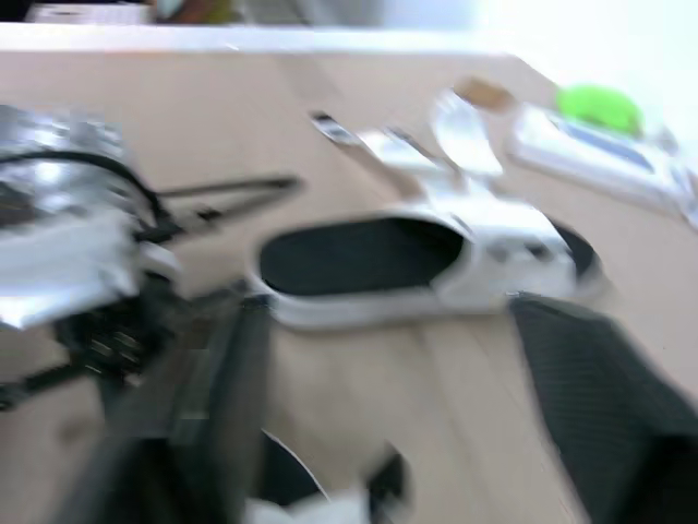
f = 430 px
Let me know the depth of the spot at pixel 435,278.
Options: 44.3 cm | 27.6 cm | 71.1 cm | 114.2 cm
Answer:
27.6 cm
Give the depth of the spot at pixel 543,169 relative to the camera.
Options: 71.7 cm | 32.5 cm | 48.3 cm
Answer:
48.3 cm
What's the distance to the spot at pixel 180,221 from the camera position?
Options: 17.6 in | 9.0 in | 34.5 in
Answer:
9.0 in
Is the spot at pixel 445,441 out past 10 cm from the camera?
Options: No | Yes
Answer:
Yes
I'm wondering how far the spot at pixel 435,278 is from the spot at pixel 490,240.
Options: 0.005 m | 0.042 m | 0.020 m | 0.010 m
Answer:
0.042 m
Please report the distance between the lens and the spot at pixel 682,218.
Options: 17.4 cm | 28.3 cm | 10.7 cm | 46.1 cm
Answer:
46.1 cm
